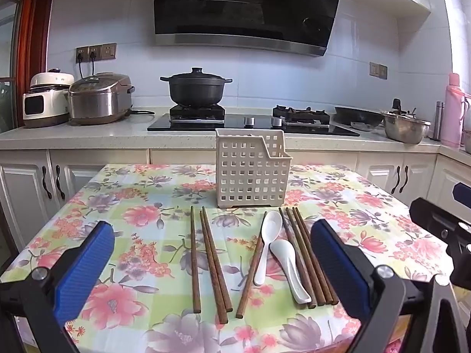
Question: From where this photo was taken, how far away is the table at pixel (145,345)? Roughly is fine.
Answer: 177mm

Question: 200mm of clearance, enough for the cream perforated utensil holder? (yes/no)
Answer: yes

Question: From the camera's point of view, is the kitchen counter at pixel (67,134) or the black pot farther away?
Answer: the black pot

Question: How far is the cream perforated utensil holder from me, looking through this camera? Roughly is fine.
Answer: 449mm

